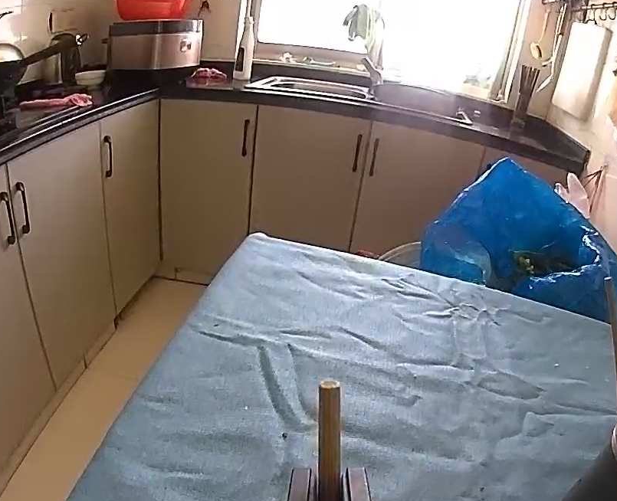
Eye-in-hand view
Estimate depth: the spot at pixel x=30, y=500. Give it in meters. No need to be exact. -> 0.91
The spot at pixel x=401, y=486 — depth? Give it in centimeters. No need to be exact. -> 32
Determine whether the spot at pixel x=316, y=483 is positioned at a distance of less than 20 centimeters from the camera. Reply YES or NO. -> YES
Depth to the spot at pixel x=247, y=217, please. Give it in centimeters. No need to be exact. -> 169
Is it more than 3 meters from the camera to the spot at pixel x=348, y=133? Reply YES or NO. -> NO
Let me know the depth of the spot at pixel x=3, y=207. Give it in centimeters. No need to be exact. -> 89
